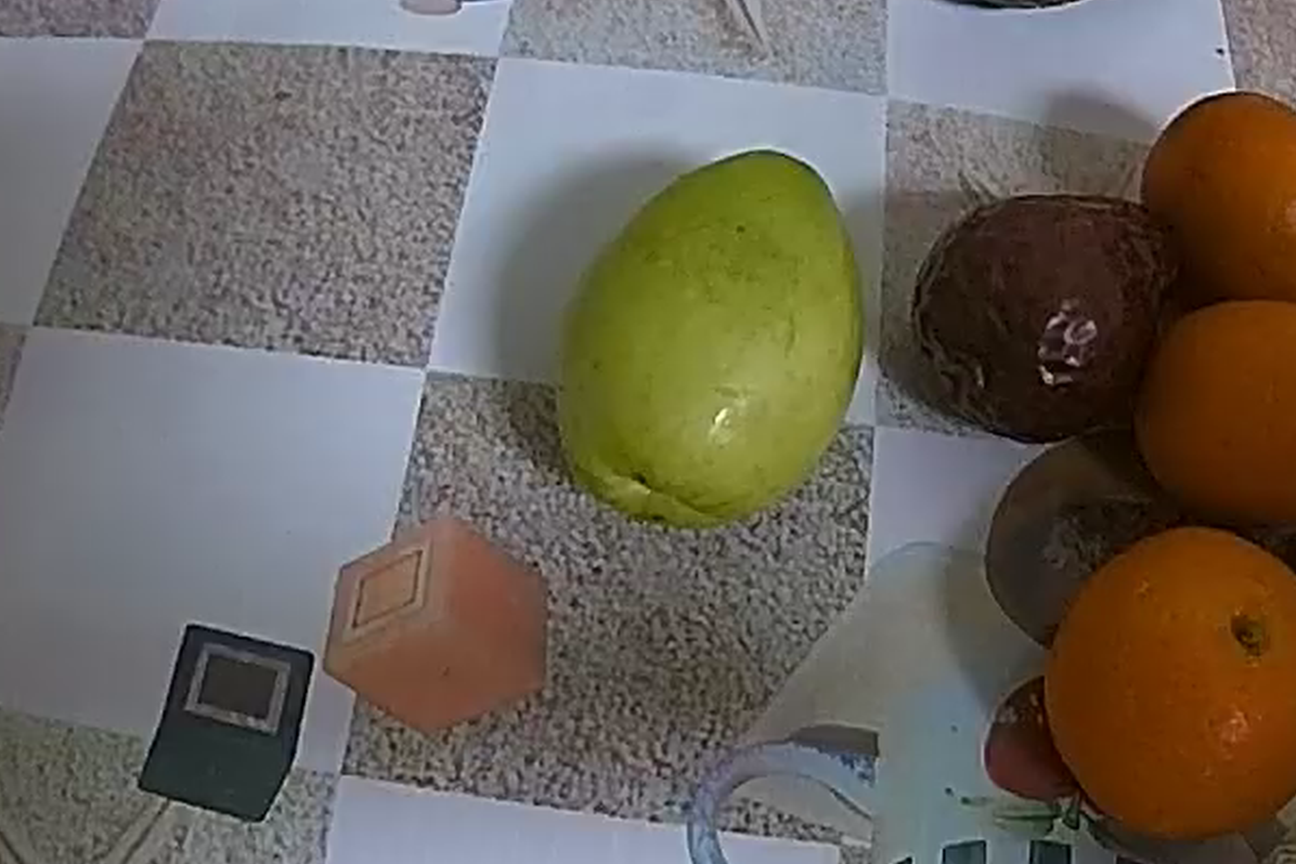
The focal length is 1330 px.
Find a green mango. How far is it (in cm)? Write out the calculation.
Location: (711, 343)
Edges: (710, 163), (710, 525)
Apparent size = 525 − 163 = 362 px
Actual size ≈ 4.7 cm
Depth = focal length × actual size ÷ apparent size = 1330 × 4.7 ÷ 362 = 17.3 cm
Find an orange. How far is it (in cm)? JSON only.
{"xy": [1193, 685], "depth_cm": 14.2}
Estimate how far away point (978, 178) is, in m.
0.205
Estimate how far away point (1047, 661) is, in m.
0.161
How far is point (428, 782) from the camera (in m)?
0.172
